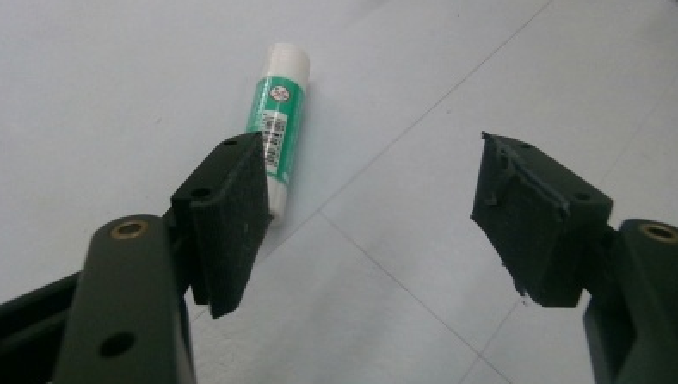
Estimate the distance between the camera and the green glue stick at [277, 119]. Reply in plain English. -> Estimated at 17.4 cm.
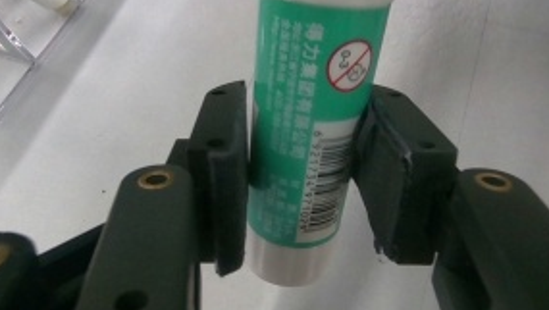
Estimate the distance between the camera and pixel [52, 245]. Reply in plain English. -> Estimated at 16.3 cm.
